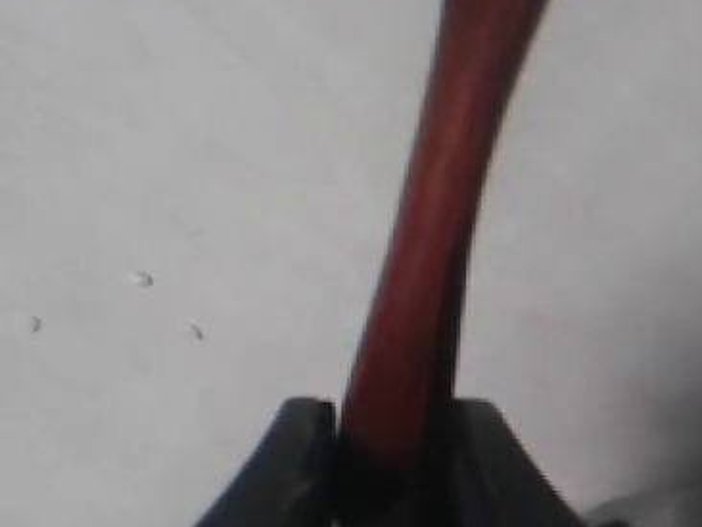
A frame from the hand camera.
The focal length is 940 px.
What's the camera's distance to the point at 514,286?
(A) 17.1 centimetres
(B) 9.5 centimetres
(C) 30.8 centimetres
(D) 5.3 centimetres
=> A
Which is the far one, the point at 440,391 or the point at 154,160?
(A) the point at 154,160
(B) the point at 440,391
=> A
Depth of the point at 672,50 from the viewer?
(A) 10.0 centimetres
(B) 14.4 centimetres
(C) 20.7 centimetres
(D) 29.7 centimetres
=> B
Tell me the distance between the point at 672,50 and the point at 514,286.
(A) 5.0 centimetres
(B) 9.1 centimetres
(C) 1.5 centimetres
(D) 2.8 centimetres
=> A
